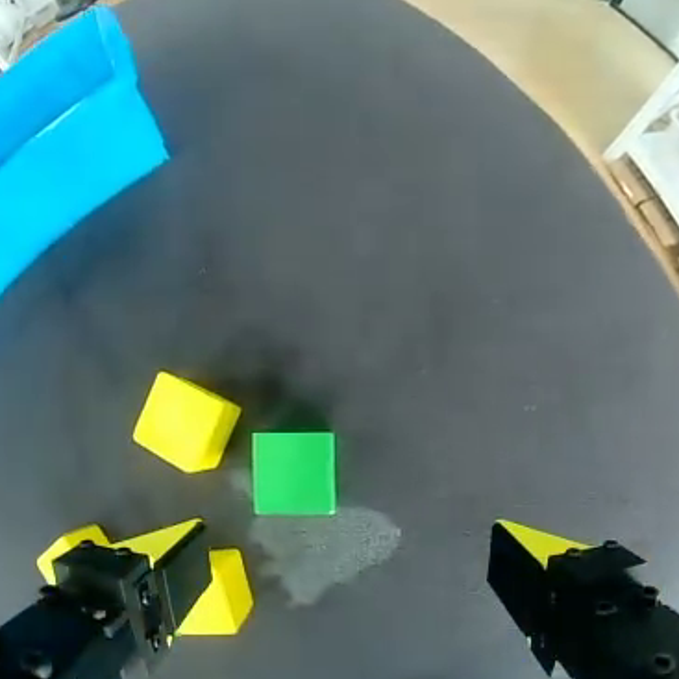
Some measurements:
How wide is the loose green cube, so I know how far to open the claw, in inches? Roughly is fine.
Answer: 1
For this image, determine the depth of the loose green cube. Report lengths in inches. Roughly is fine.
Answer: 5
